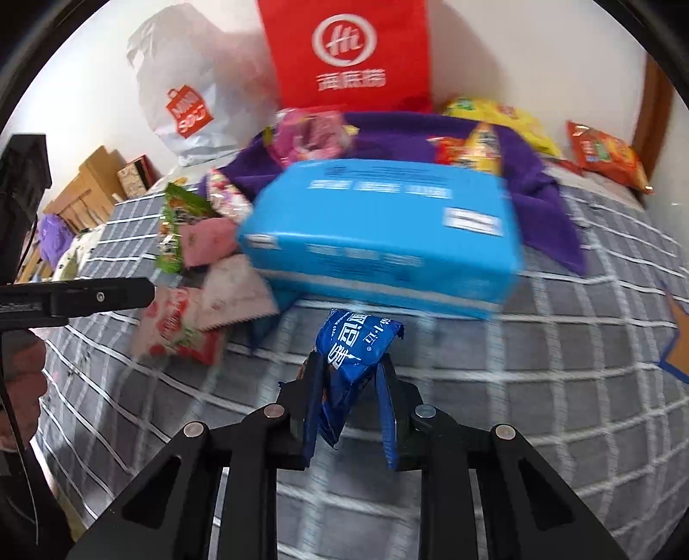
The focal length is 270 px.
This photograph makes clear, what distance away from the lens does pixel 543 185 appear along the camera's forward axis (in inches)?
6.82

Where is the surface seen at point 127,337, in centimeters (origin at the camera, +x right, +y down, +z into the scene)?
(-19.8, 3.9, 17.3)

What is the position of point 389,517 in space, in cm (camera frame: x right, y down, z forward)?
(1.8, 10.4, 8.9)

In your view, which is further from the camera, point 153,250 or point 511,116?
point 511,116

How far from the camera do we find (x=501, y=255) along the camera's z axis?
10.9 centimetres

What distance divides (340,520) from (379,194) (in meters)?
0.168

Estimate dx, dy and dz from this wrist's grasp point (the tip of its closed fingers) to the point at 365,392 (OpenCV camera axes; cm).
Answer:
(0.8, 1.6, 0.6)

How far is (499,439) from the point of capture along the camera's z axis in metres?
0.060

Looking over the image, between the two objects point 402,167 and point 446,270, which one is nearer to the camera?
point 446,270

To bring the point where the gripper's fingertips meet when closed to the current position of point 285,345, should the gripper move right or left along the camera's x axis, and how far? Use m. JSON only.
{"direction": "left", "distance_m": 0.041}

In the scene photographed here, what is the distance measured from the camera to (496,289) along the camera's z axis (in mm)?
119

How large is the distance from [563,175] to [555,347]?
0.912 ft

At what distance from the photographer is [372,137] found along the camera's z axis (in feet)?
1.041

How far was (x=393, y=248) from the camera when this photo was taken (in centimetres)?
12.1

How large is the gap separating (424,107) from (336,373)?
1.184 feet

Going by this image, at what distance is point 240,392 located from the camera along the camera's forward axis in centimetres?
14.1

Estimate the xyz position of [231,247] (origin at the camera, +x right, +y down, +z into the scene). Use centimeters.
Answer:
(-9.1, -3.5, 18.8)

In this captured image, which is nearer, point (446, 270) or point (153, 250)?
point (446, 270)

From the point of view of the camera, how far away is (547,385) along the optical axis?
11.7 centimetres

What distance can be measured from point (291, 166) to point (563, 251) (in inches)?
8.83

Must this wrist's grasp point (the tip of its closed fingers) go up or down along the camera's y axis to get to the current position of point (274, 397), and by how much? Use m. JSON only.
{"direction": "down", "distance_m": 0.022}

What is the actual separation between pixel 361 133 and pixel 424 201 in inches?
10.38

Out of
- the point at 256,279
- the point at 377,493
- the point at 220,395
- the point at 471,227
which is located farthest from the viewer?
the point at 256,279

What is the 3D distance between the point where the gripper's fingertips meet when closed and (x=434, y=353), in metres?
0.049

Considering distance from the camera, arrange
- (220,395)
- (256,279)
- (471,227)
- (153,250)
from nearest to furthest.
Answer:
(471,227) → (220,395) → (256,279) → (153,250)

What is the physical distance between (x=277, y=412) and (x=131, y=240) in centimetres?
36.4

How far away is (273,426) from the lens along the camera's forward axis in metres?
0.070
